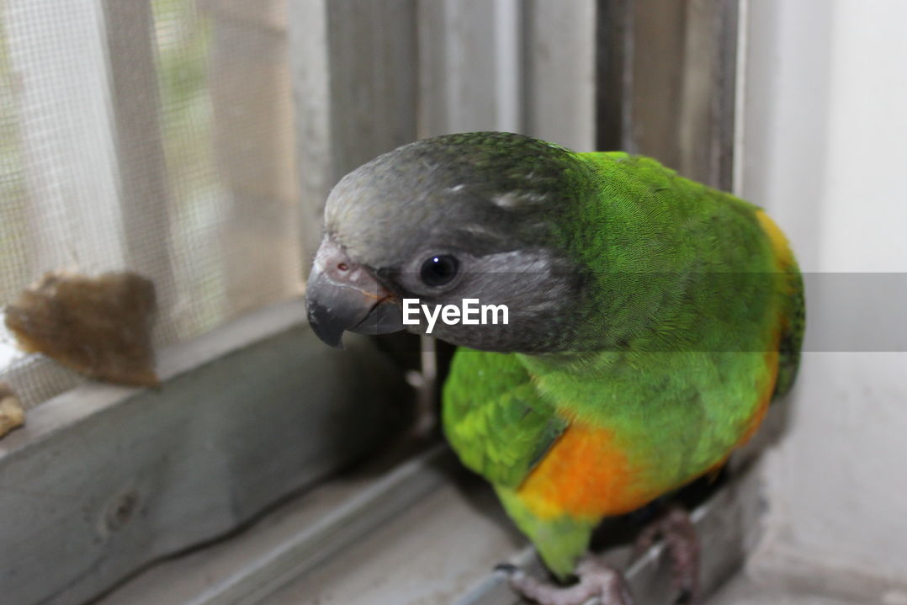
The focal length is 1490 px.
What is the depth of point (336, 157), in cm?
33.4
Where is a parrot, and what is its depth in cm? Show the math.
Position in the image: (573, 335)
Edges: (388, 153), (715, 472)
Span in the image = sqrt((715 - 388)^2 + (472 - 153)^2) = 457 px
Actual span: about 8.5 cm
Distance = focal length * actual span / span in the image = 1490 * 8.5 / 457 = 27.7 cm
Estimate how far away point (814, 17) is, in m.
0.320
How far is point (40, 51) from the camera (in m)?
0.275
